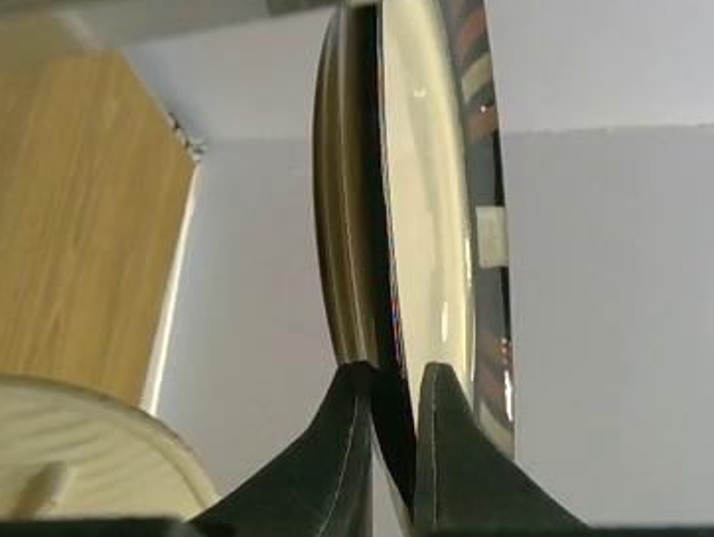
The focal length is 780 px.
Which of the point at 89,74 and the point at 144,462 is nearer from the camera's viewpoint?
the point at 144,462

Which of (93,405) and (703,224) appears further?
(703,224)

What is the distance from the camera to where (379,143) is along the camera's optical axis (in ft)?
0.432

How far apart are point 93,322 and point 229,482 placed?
0.611 feet

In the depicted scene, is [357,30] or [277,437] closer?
[357,30]

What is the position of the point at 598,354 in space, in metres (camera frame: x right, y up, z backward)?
(0.217, -0.077, -0.677)

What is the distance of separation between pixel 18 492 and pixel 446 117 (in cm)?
18.9

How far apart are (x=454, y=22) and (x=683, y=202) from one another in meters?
0.569

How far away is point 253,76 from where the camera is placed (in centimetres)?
75.9

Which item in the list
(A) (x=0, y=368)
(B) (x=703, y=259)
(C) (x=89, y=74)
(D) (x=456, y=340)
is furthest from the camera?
(B) (x=703, y=259)

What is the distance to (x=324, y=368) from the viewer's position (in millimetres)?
727

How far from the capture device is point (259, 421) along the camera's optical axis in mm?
716

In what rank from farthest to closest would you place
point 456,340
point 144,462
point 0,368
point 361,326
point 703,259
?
1. point 703,259
2. point 0,368
3. point 144,462
4. point 456,340
5. point 361,326

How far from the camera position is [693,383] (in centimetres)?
64.7

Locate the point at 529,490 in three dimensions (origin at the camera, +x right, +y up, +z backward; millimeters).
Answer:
(19, -24, -82)

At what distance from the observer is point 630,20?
2.080 ft

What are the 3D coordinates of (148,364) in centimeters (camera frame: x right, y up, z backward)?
(-18.7, -8.7, -72.1)

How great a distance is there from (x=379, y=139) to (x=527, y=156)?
675mm

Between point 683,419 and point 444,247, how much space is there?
0.491 m

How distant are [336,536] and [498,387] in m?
0.216

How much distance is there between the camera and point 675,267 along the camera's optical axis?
0.695m

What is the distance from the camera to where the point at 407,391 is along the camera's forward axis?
0.412 ft

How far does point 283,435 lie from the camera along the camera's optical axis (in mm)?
706
